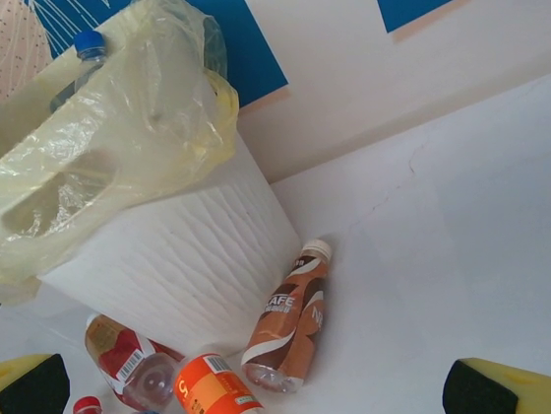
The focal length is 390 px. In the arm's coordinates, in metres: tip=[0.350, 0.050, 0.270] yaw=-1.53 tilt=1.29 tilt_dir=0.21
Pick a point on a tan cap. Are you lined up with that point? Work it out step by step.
Tan cap: at (318, 245)
Spot straight below the gripper: below the picture
Gap right in the picture ≈ -0.048 m
Gap up in the picture ≈ 0.251 m
Picture right, in the arm's axes = (cos(yaw), sin(yaw)) = (cos(-1.53), sin(-1.53)) = (0.041, -0.999)
Picture up, in the arm's axes = (-sin(yaw), cos(yaw)) = (0.999, 0.041)
Move = gap right * picture right + gap up * picture up = -0.048 * (0.041, -0.999) + 0.251 * (0.999, 0.041) = (0.249, 0.058) m
Goal = tip + move = (0.350, 0.050) + (0.249, 0.058) = (0.599, 0.108) m
Distance to move = sqrt(0.249^2 + 0.058^2) = 0.256 m
Lined up (within 0.02 m)? 0.256 >= 0.02, so no
